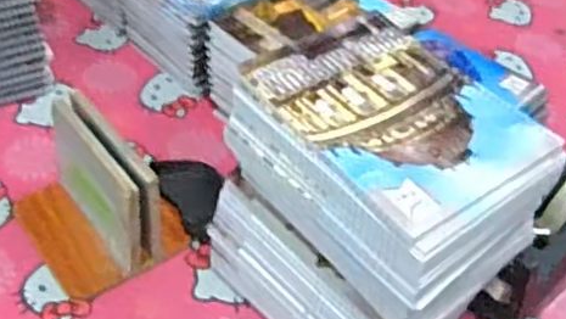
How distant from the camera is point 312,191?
0.49 meters

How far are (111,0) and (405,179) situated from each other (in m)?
0.58

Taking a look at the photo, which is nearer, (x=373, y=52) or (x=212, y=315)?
(x=373, y=52)

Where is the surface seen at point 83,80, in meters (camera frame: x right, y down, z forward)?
(-0.244, -0.096, 0.855)

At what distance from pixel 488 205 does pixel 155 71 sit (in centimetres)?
55.3

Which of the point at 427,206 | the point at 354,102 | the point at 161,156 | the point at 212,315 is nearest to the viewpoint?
the point at 427,206

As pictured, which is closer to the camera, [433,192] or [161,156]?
[433,192]

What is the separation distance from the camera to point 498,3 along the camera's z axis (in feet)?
3.52

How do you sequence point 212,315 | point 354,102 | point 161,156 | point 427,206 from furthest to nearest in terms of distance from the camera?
1. point 161,156
2. point 212,315
3. point 354,102
4. point 427,206

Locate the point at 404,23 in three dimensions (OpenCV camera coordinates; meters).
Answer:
(0.142, -0.159, 0.811)

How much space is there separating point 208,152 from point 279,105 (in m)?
0.30

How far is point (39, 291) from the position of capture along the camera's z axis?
645mm

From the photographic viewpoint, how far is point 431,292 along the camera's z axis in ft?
1.50

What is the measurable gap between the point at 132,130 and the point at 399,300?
43.2 cm

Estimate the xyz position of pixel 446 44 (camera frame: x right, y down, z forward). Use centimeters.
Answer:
(18.2, -12.9, 77.5)

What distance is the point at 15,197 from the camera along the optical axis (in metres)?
0.73

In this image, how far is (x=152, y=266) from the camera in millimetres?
672

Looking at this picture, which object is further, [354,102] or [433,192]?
[354,102]

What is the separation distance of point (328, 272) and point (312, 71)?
15.5cm

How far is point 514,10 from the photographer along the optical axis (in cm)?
106.2

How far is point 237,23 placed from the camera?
2.507ft

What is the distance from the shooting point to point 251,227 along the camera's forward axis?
594 millimetres

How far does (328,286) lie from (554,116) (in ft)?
1.64
